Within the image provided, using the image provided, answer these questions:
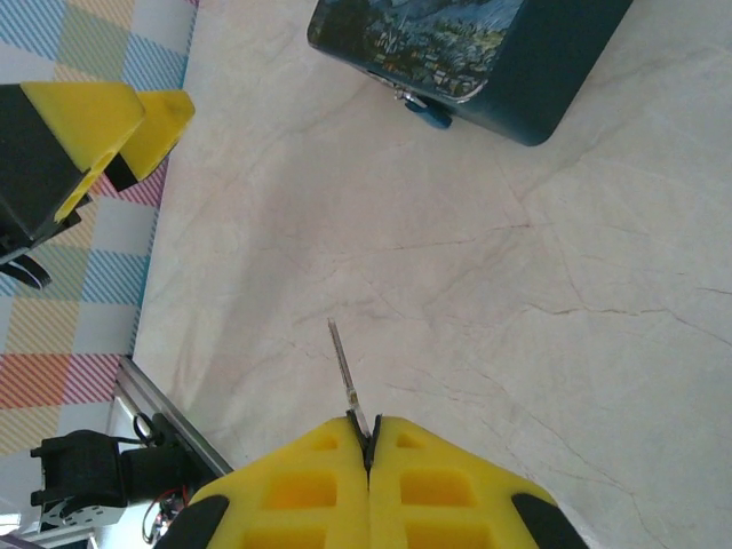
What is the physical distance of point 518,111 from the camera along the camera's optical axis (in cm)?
22.6

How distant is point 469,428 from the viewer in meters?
0.271

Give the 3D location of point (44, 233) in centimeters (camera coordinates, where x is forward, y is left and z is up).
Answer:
(18.5, 13.1, 1.8)

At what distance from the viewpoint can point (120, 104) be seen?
180 mm

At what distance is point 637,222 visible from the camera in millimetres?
218

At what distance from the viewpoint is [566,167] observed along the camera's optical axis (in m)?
0.247

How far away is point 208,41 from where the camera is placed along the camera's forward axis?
65.2 centimetres

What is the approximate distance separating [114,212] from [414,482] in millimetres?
787

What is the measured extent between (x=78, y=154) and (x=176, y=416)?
0.473 metres

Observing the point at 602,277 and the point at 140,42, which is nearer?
the point at 602,277

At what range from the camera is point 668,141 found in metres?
0.212

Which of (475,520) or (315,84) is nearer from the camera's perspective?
(475,520)

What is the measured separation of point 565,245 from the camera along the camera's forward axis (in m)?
0.242

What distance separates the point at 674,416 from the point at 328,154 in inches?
12.52

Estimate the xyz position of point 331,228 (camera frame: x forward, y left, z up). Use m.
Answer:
(0.392, 0.026, 0.042)

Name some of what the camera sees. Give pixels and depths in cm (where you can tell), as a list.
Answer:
- key (343, 366)
- padlock (426, 109): 29.2 cm

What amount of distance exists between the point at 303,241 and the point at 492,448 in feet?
0.800

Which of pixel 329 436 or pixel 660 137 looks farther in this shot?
pixel 660 137
